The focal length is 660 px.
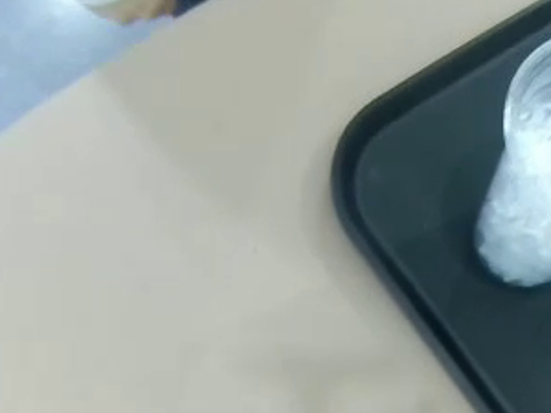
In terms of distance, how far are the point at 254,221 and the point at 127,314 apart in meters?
0.091

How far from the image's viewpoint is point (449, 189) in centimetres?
37.6

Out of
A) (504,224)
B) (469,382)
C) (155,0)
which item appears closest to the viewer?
(504,224)

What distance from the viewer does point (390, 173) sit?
0.381 meters

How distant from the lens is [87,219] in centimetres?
39.3

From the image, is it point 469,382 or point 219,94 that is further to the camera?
point 219,94

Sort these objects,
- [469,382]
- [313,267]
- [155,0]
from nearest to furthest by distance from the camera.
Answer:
[469,382], [313,267], [155,0]

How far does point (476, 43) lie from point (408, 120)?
6.5 cm

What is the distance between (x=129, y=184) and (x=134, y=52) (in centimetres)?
9.2

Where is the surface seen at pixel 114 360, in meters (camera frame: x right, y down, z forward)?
(-0.094, 0.086, 0.367)

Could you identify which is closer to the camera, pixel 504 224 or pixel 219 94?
pixel 504 224

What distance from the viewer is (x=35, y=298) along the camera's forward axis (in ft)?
1.253

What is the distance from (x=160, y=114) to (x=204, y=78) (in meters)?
0.036

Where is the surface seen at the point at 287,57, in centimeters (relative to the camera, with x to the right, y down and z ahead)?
(0.6, -9.4, 41.3)

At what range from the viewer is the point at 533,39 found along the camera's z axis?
0.400 metres

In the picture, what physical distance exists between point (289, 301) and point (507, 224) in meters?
0.137

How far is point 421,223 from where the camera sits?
0.372 metres

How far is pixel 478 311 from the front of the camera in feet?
1.163

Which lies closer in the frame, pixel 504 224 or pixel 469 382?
pixel 504 224

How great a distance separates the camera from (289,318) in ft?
1.197

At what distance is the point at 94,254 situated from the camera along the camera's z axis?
38.6 centimetres

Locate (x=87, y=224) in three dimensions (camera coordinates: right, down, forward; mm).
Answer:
(-114, 9, 392)

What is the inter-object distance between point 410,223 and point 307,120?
0.291 feet
